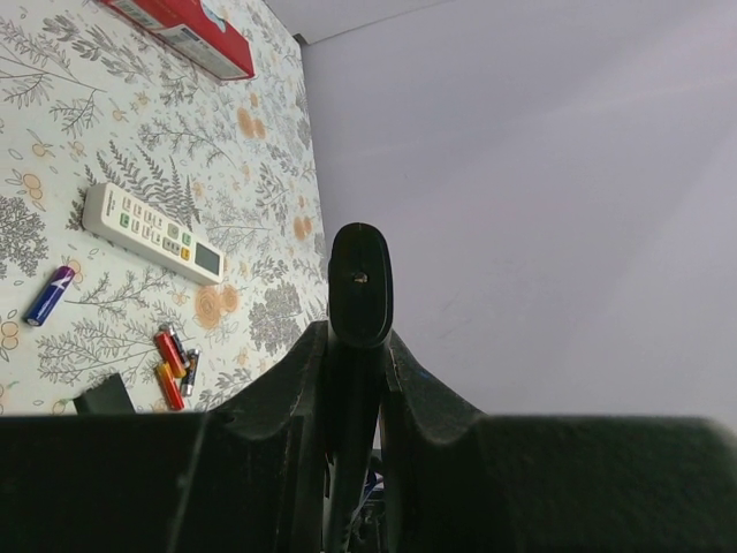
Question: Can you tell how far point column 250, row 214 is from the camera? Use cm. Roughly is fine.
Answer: 56

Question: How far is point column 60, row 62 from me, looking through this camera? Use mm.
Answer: 321

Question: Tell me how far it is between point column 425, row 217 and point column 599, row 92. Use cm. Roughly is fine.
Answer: 35

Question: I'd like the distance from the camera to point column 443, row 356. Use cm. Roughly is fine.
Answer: 80

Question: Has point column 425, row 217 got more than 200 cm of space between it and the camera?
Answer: no

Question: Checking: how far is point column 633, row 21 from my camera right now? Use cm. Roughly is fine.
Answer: 72

